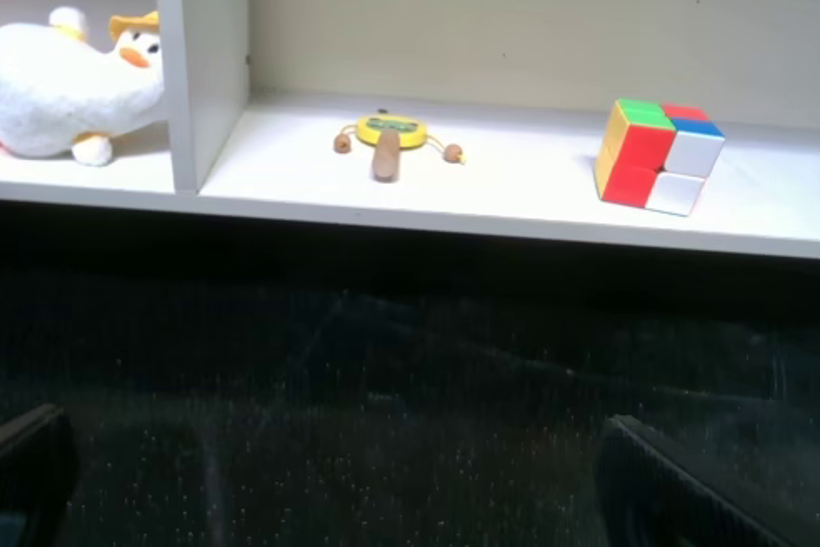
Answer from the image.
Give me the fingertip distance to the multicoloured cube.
Close to 28.3 centimeters.

